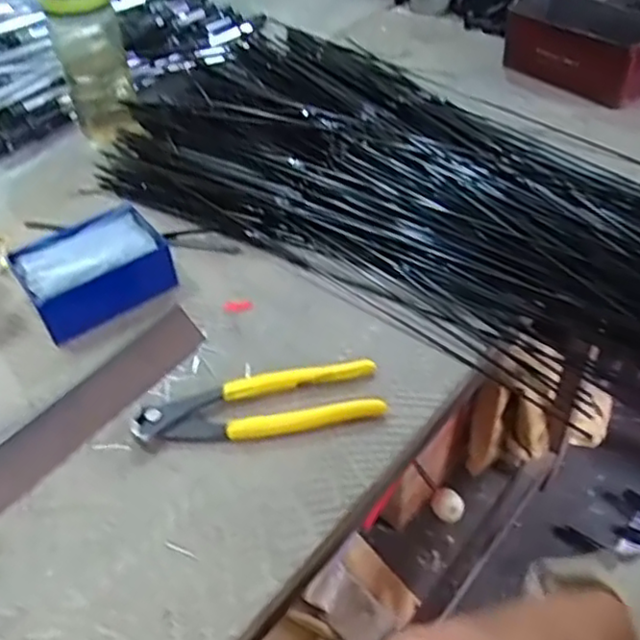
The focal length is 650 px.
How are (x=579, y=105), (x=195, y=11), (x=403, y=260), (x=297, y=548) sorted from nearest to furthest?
(x=297, y=548) < (x=403, y=260) < (x=579, y=105) < (x=195, y=11)

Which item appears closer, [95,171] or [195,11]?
[95,171]

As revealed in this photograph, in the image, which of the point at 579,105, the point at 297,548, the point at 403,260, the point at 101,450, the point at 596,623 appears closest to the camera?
the point at 596,623

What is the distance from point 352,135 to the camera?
2.003ft

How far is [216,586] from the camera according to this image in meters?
0.377

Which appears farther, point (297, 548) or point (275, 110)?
point (275, 110)

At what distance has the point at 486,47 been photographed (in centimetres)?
88.0

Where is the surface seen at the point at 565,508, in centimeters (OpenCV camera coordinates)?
(45.9, 35.0, 124.0)

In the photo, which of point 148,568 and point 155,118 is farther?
point 155,118

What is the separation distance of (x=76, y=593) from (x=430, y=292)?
1.029 feet

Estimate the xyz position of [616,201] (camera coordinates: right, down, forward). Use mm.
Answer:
(245, -98, 529)

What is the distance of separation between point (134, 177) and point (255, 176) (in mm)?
138

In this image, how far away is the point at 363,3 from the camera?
42.19 inches

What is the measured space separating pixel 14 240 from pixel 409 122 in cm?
39.3

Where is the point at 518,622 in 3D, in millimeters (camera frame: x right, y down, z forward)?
(78, 118, 265)

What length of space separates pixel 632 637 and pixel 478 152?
42.9 centimetres

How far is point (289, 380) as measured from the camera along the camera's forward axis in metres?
0.461

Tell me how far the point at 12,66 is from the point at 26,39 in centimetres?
4.0

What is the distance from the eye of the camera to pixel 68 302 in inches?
19.90

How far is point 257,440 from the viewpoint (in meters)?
0.440

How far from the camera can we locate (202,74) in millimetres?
698

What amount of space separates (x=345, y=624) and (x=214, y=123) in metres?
0.782

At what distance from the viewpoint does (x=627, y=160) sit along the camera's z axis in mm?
639
